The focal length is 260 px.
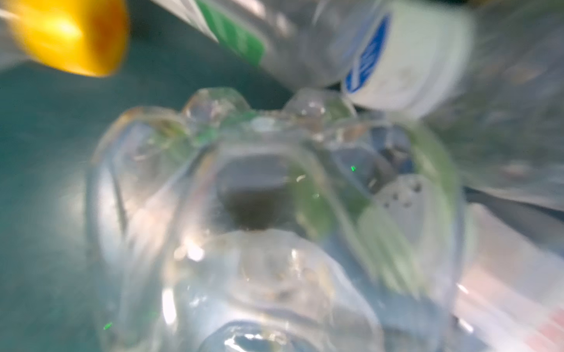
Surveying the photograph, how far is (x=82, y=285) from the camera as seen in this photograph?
0.122m

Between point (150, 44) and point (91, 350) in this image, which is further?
point (91, 350)

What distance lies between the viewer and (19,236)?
0.111 metres

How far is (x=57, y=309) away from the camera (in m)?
0.123

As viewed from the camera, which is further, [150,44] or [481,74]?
[150,44]

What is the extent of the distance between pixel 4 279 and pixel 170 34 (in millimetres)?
141

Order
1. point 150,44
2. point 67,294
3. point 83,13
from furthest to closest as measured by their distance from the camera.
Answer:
point 67,294 → point 150,44 → point 83,13

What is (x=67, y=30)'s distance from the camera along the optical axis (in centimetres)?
6.7

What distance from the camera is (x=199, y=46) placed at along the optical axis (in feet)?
0.346

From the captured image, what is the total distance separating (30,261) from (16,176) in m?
0.041

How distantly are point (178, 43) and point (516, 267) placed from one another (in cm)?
15.0

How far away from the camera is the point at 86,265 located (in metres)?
0.120

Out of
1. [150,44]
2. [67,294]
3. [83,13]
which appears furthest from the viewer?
[67,294]

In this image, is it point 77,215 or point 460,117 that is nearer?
point 460,117

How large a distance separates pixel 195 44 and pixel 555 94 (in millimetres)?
114

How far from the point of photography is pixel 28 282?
11.7 cm

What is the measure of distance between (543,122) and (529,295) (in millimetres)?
62

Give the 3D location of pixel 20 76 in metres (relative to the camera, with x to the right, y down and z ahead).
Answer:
(-0.110, -0.039, 0.096)

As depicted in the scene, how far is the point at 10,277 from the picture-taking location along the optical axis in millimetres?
115

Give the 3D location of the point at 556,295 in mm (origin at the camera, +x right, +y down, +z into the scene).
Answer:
(93, 39, 102)

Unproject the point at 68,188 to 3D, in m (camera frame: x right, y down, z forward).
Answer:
(-0.100, 0.006, 0.110)

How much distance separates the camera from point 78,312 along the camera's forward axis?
126 millimetres
